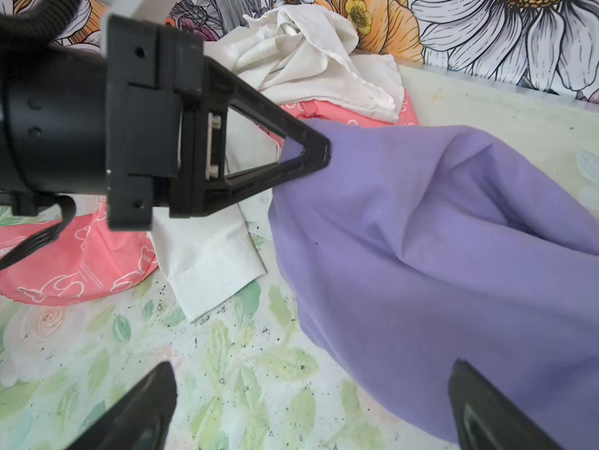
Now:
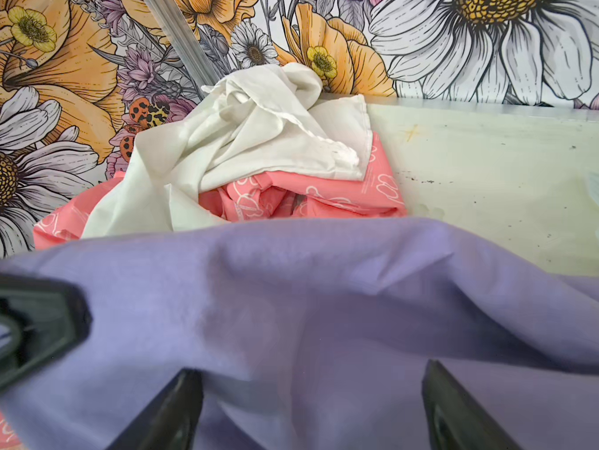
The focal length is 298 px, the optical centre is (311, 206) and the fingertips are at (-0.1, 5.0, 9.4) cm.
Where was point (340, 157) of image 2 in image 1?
[376, 102]
